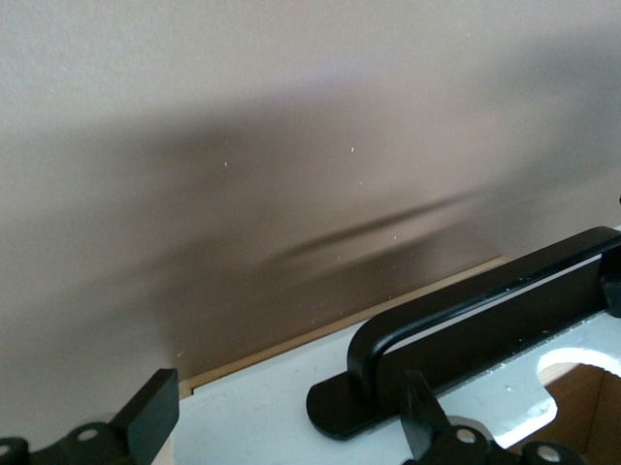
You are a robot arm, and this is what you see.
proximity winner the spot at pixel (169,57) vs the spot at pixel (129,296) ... the spot at pixel (169,57)
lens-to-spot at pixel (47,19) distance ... 18.8 cm
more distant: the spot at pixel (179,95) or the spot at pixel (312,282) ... the spot at pixel (312,282)
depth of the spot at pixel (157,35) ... 20.9 cm
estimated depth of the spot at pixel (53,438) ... 27.0 cm
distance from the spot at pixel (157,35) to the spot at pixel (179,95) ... 3.3 cm
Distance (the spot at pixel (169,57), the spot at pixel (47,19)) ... 5.8 cm
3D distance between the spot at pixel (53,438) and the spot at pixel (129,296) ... 12.3 cm
